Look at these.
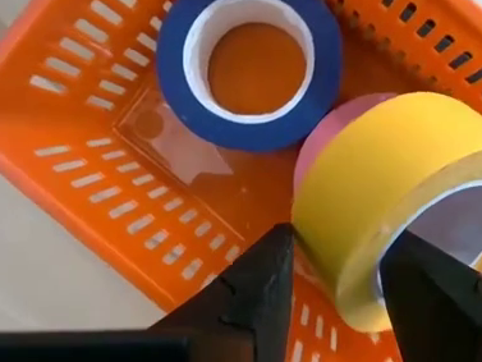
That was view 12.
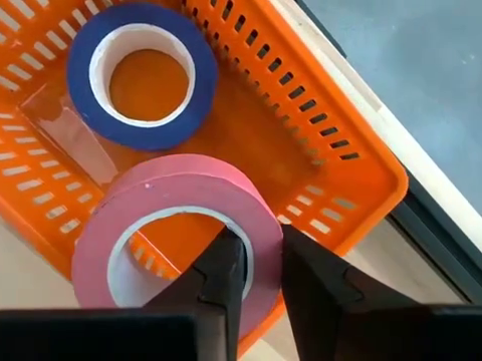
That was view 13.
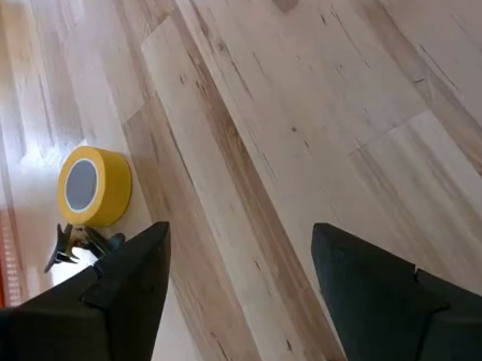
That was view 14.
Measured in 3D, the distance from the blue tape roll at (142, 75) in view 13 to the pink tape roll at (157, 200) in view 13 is 9.5 cm.
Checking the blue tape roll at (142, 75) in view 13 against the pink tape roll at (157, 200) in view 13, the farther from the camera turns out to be the blue tape roll.
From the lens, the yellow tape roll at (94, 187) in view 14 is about 24.7 cm away.
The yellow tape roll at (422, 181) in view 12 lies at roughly 7.7 cm from the camera.
